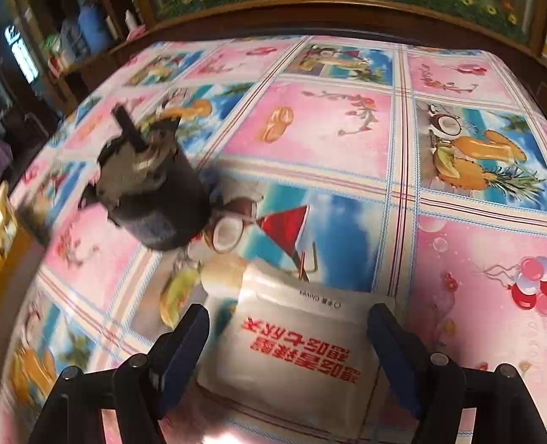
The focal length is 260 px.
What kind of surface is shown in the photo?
It is a table covered with a colourful patterned tablecloth in pink and blue squares.
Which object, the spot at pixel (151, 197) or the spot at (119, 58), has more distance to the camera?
The spot at (119, 58)
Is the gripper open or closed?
It is open.
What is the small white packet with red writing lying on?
It is lying on a tablecloth printed with fruit and beach pictures.
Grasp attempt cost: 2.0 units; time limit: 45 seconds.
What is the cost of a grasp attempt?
A grasp attempt costs 2.0 units.
